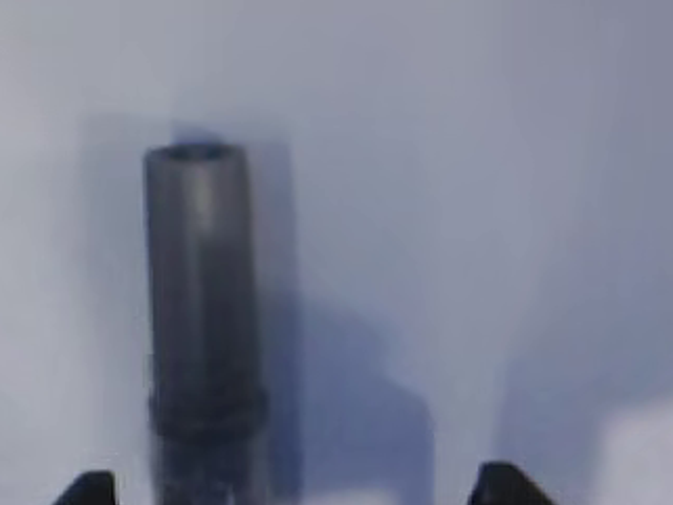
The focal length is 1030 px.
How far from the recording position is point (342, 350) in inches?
4.88

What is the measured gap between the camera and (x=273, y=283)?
0.400ft

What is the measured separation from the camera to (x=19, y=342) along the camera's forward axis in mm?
127

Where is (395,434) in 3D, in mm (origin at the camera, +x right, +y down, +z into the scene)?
(7, 23, 127)

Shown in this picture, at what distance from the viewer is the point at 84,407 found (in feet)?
0.42

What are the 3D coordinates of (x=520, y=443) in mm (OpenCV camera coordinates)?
(22, 23, 126)

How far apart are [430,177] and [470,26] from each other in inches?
0.67

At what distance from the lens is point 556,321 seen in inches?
4.77

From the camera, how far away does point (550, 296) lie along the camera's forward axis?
0.12m

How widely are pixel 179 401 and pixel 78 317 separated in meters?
0.02

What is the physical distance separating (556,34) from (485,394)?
4.3 centimetres

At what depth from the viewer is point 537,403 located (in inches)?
4.90

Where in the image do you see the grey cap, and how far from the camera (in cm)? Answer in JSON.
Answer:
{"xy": [204, 290], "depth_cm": 11.1}

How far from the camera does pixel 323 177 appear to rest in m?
0.12

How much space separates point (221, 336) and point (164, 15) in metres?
0.04
